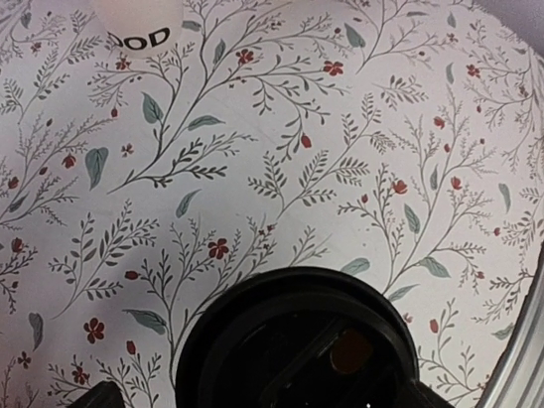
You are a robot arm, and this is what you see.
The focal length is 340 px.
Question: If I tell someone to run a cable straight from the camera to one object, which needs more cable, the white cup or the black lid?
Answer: the white cup

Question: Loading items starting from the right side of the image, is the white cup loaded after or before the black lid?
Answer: after

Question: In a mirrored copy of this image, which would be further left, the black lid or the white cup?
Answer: the black lid

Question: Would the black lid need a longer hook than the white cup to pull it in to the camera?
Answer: no

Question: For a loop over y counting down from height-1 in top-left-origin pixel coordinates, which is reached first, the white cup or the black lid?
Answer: the black lid

